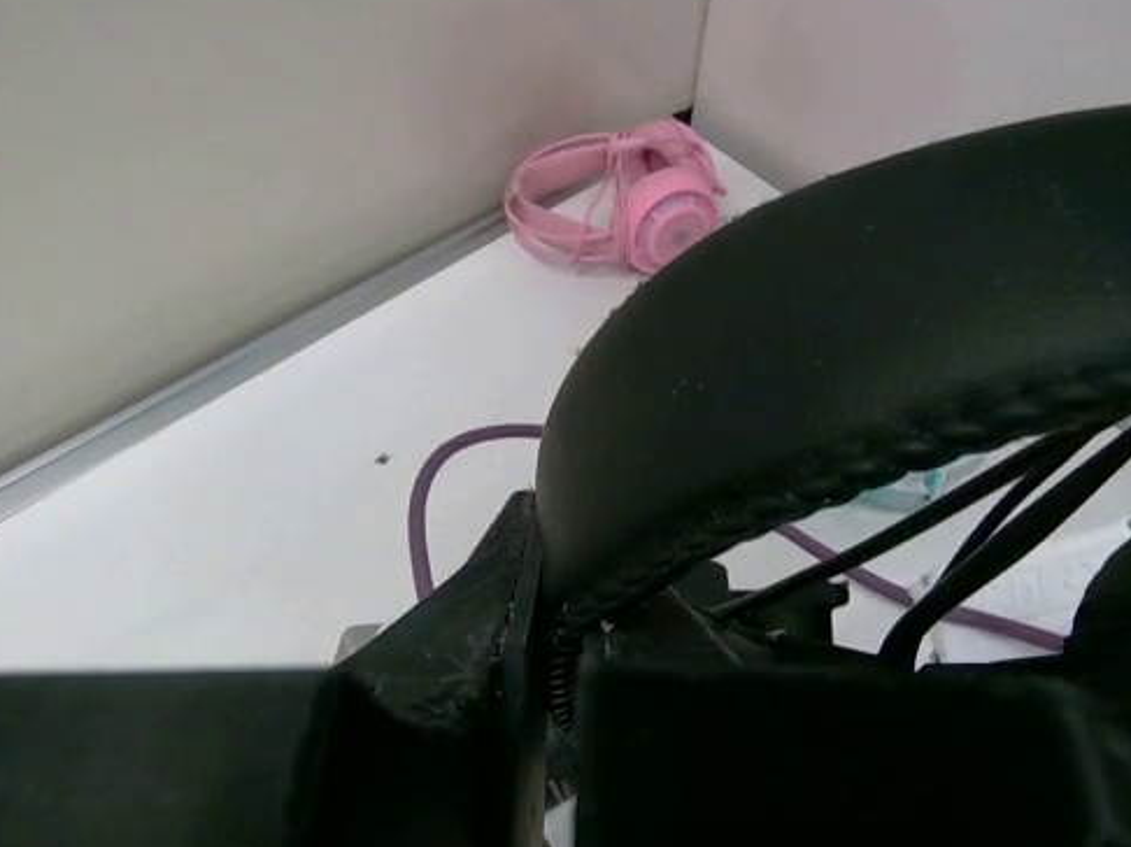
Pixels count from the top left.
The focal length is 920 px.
If this image were displayed mirrored, would the padded headband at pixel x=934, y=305 show up on the right or left half? Answer: Left
Of the two upright gridlines in a rule-of-thirds overlay, which one, left or right, is closer to the padded headband? Answer: Right
